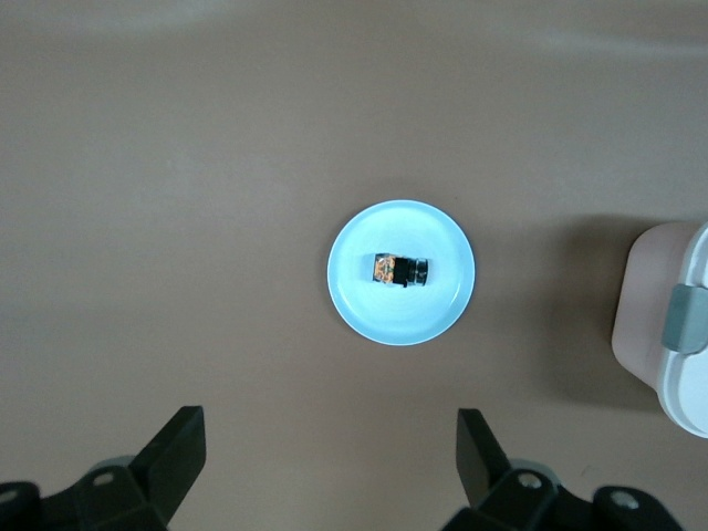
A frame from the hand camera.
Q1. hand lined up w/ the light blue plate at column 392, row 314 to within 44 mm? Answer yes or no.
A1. no

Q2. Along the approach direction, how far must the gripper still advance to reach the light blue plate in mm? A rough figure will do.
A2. 399 mm

